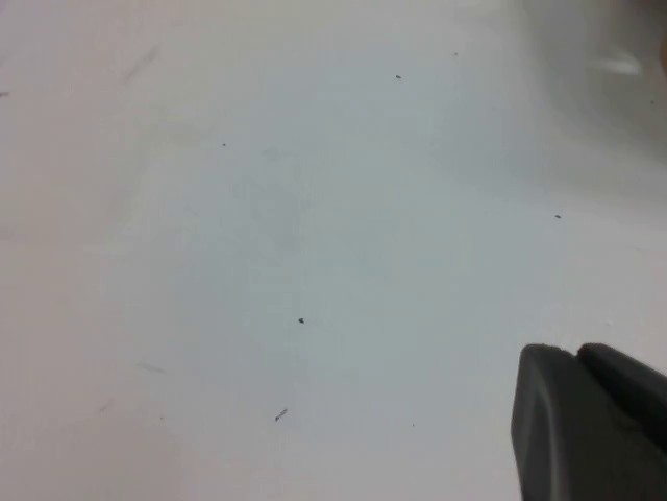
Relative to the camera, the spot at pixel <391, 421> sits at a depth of 25.4 centimetres.
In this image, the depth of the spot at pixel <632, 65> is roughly 53.4 centimetres.
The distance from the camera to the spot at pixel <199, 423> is 24.8 centimetres.
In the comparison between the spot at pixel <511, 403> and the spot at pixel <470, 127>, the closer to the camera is the spot at pixel <511, 403>.
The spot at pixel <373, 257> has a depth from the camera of 32.9 centimetres.
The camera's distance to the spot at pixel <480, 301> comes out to 30.9 centimetres.
